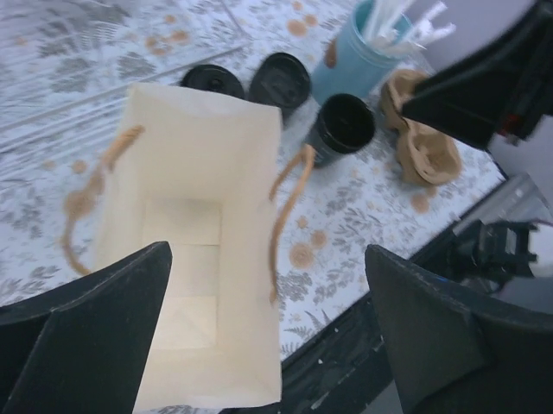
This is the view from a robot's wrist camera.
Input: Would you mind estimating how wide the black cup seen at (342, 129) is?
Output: about 0.109 m
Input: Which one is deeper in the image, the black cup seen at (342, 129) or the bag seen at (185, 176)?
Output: the black cup
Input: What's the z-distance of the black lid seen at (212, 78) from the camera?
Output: about 0.443 m
